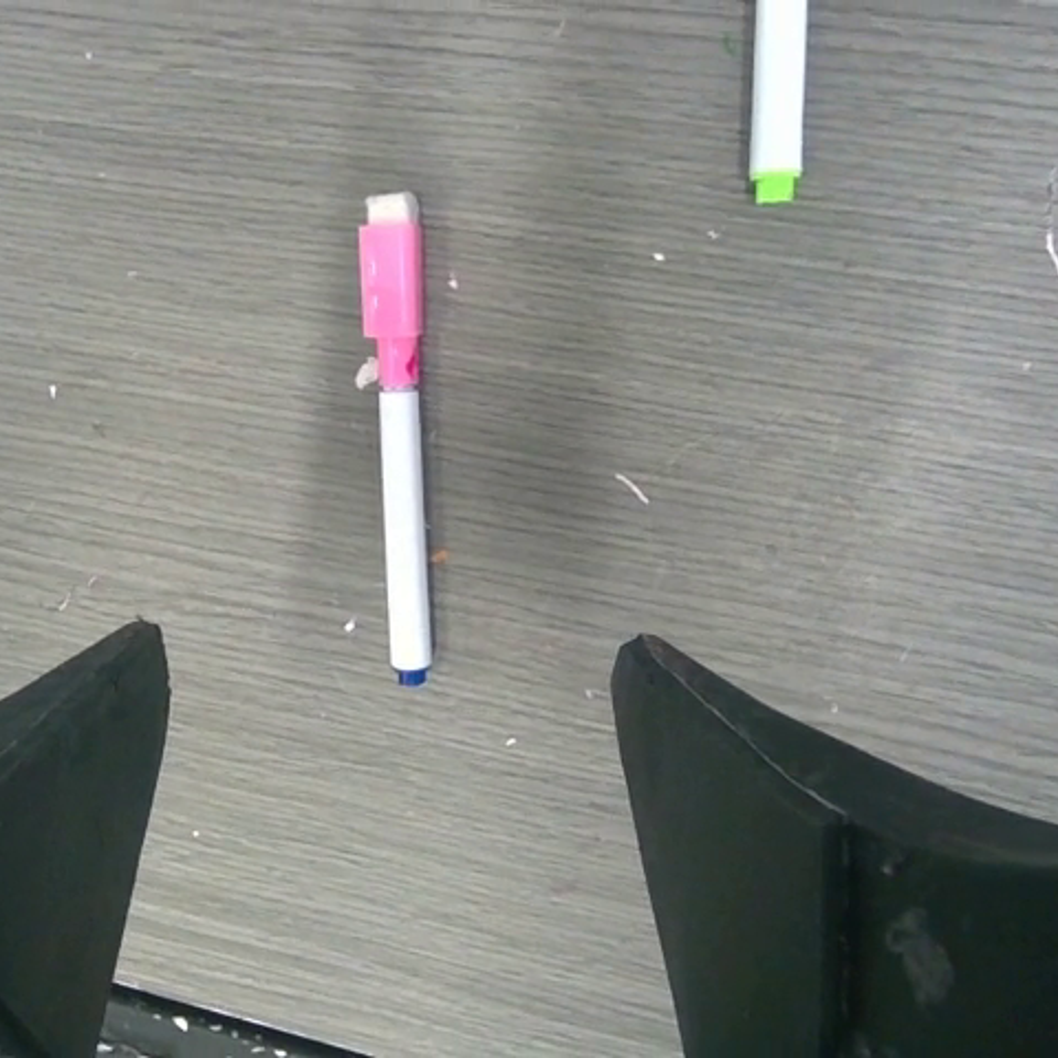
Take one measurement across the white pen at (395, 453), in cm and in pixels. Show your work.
True size ≈ 11.1 cm
Opposite edges: (389, 194), (401, 684)
Apparent size = √((401 − 389)² + (684 − 194)²) = 490 px
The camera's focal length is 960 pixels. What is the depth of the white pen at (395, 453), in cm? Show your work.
Depth = focal length × true size ÷ apparent size = 960 × 11.1 ÷ 490 = 21.7 cm
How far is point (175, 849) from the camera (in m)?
0.27
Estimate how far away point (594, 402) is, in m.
0.21
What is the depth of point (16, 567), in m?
0.25
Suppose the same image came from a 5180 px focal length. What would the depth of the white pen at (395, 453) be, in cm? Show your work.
Depth = focal length × true size ÷ apparent size = 5180 × 11.1 ÷ 490 = 117.3 cm
